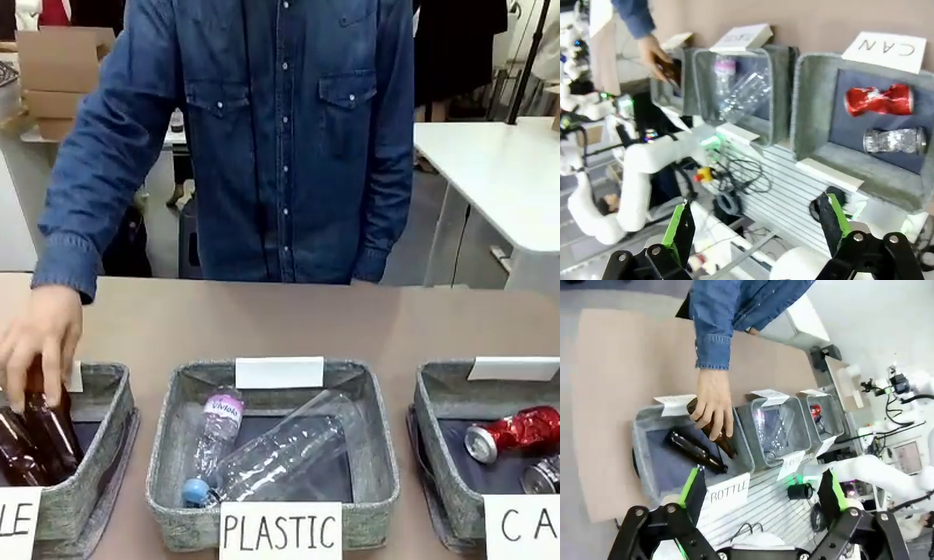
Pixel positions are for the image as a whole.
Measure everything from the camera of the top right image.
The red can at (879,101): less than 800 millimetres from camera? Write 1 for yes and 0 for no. 1
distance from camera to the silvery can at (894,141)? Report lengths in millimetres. 364
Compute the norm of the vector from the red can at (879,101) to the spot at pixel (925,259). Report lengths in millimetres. 1450
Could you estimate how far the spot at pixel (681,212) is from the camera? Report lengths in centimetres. 12.9
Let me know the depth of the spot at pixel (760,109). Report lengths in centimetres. 63.4
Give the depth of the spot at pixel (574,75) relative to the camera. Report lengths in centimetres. 176.4
